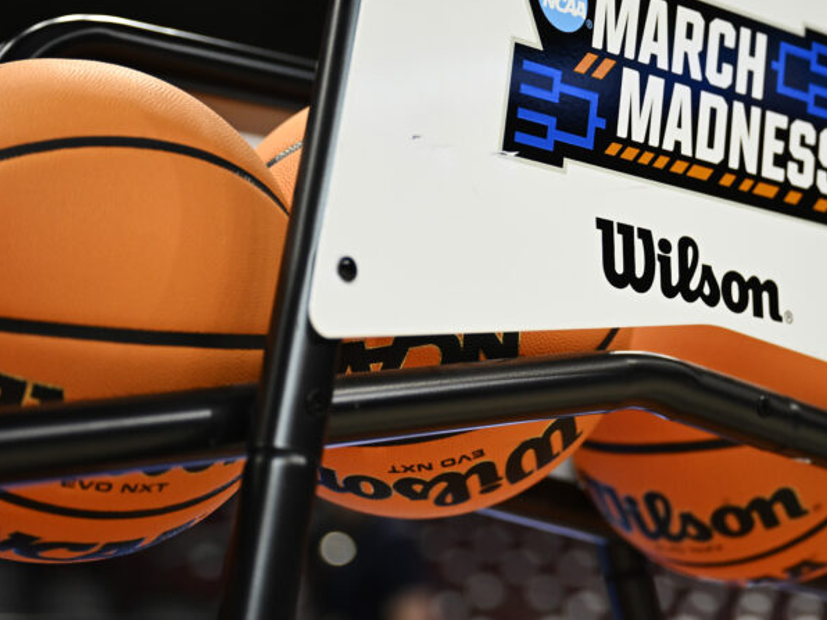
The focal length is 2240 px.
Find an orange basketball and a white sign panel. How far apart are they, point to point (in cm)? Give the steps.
Orange basketball: pixel (65, 276), depth ≈ 109.3 cm
White sign panel: pixel (645, 139), depth ≈ 120.2 cm
Difference across the image ≈ 29.7 cm
Depth difference = 120.2 - 109.3 = 10.9 cm
Straight-line distance = √(difference across the image² + depth difference²) = √(29.7² + 10.9²) = 31.6 cm
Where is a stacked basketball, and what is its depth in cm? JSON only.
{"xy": [737, 480], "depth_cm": 138.9}
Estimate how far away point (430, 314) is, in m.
1.10
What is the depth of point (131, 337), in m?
1.10
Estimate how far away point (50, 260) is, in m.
1.09
